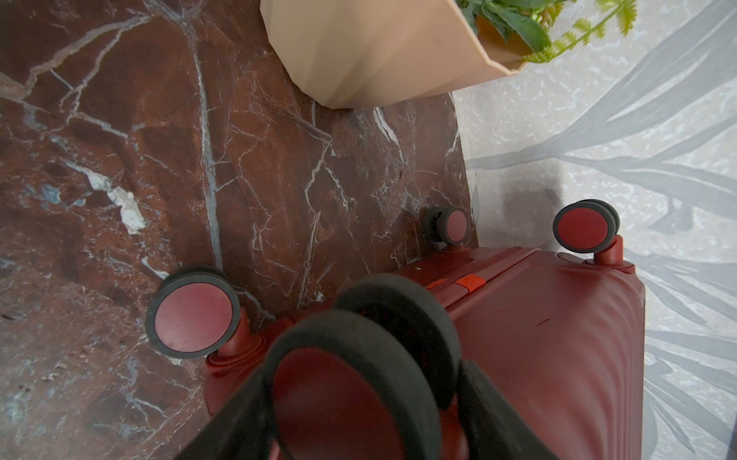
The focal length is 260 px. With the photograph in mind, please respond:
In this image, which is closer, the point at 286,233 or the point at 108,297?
the point at 108,297

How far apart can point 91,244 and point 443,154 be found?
17.15 inches

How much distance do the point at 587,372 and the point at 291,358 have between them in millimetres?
192

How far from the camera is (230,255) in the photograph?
0.233 meters

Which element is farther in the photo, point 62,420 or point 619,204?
point 619,204

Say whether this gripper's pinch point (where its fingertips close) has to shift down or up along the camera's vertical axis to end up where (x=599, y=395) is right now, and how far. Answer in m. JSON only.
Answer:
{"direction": "down", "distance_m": 0.045}

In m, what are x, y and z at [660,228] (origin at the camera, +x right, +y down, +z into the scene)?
(0.407, 0.000, 0.358)

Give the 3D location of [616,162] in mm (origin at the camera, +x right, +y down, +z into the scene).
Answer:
(349, -87, 361)

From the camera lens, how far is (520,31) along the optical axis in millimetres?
185

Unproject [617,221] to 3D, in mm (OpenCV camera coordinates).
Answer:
(322, -9, 330)

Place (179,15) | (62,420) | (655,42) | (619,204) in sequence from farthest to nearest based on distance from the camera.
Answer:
1. (619,204)
2. (655,42)
3. (179,15)
4. (62,420)

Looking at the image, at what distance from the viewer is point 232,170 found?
23.1 cm

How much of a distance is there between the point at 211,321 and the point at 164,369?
0.077 meters

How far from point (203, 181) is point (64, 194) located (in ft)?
0.259

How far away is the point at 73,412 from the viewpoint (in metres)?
0.175

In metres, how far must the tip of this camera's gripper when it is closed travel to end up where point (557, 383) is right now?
0.127

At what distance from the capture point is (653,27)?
0.957 feet

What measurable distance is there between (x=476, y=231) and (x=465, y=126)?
20.6 centimetres

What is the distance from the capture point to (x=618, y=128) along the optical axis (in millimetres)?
345

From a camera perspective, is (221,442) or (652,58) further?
(652,58)

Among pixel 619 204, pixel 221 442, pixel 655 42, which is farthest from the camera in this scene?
pixel 619 204

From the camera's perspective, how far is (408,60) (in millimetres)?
167

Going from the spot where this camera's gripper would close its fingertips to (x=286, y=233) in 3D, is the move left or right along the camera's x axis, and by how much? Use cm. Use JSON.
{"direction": "left", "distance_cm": 8.3}

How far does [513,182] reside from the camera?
46.5 cm

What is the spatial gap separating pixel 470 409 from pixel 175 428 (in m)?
0.254

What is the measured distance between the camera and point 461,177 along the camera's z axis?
1.592 ft

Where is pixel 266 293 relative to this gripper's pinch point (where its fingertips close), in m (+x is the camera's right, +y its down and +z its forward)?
(-0.100, 0.010, 0.161)
